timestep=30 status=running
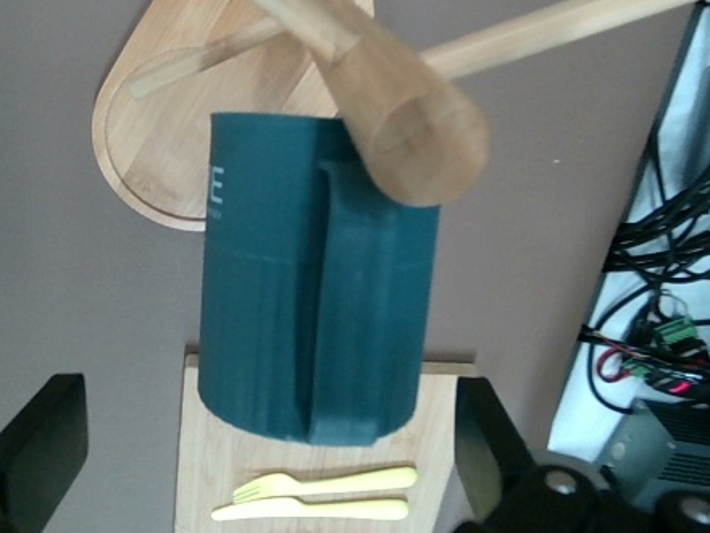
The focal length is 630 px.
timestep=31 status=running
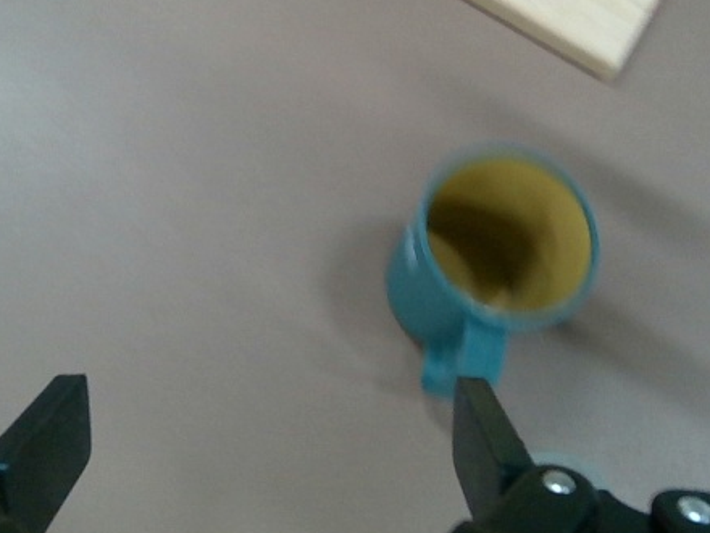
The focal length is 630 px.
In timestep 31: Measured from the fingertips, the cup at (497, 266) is 233mm away.
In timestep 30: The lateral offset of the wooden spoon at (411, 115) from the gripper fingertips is 29mm right.
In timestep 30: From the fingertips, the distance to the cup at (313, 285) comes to 35mm.
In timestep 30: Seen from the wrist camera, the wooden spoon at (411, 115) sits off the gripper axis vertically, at 78mm up.
